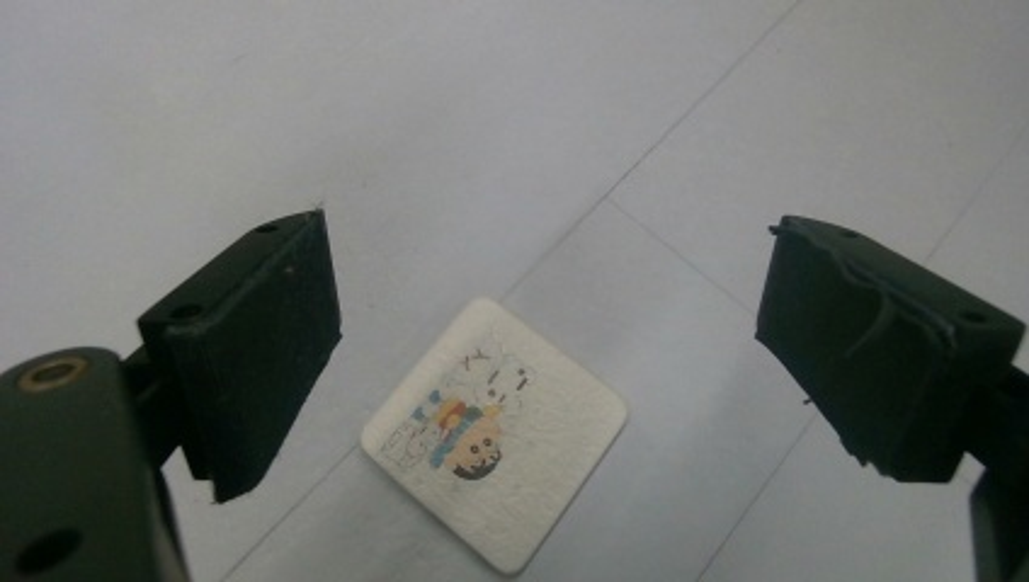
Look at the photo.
To grasp the square cartoon coaster, what opening width is needed? Measure in cm. A rough figure will do. Leave out the unit. Answer: 6
In three-dimensional space, how far apart are the square cartoon coaster located at column 491, row 432 and the tile located at column 853, row 132? Measure in cm. A rough figure will do. Leave out the unit. Answer: 16
Of the two, the tile located at column 853, row 132 and the square cartoon coaster, which is closest to the camera? Answer: square cartoon coaster
